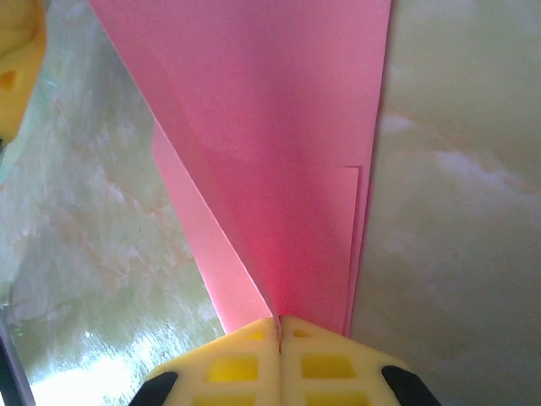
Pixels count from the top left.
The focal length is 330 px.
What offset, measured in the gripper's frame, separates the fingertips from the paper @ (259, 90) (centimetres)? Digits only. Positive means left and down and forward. 0.6, -6.1, 4.0
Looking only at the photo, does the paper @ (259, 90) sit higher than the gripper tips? yes
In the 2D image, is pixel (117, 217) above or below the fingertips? above
